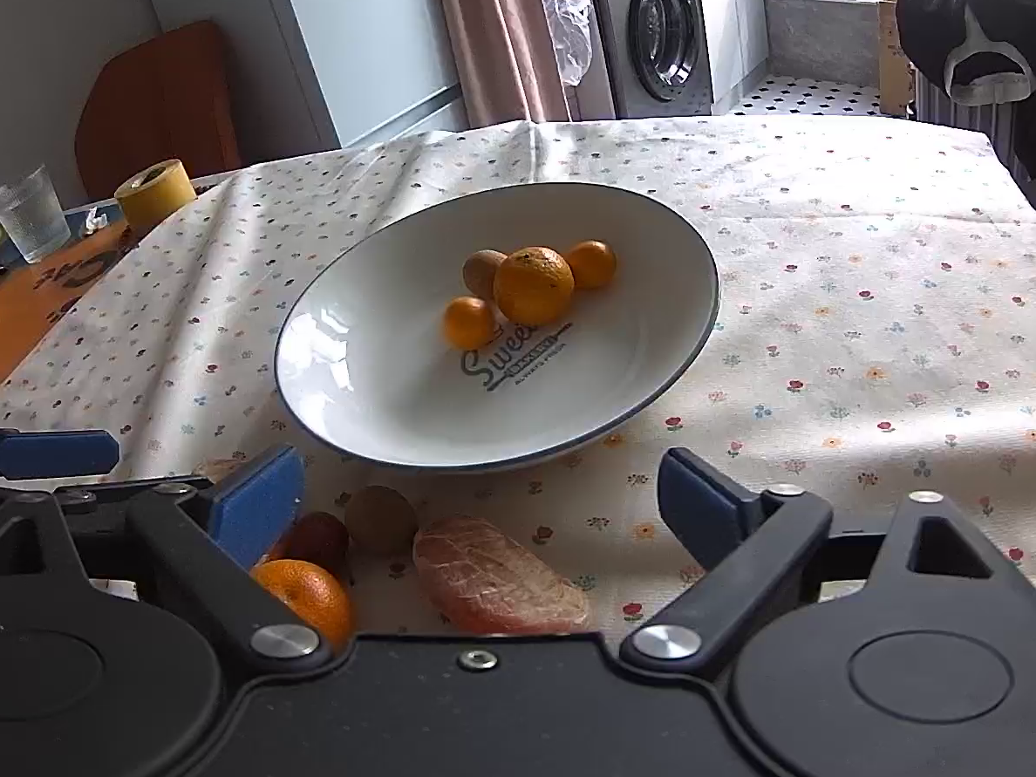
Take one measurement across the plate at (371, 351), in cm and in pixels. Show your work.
True size: about 20.0 cm
Edges: (274, 366), (719, 292)
Size in pixels = sqrt((719 - 274)^2 + (366 - 292)^2) = 451 px
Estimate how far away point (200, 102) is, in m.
1.101
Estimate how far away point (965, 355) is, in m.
0.232
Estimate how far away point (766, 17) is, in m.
2.412
